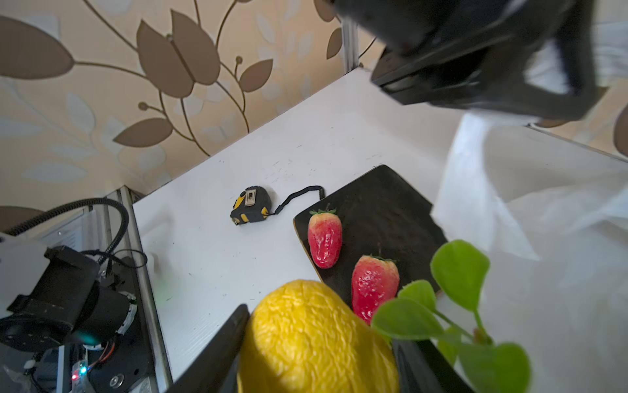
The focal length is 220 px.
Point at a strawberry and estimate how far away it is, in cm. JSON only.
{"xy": [323, 227], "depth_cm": 31.3}
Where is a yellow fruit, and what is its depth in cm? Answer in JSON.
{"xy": [310, 348], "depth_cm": 6.8}
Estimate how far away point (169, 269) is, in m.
0.376
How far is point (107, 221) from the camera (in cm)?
46.1
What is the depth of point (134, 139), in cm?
48.8
